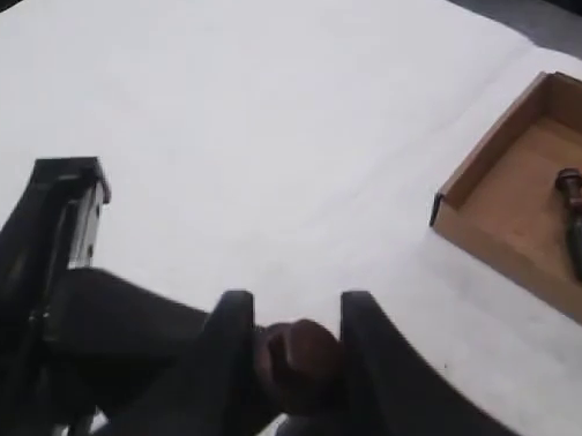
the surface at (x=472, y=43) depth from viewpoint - 50.5 centimeters
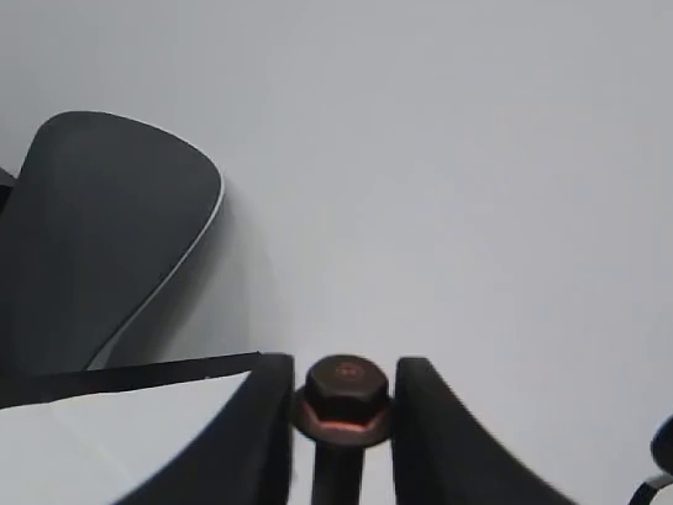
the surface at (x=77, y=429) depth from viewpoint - 61.2 centimeters
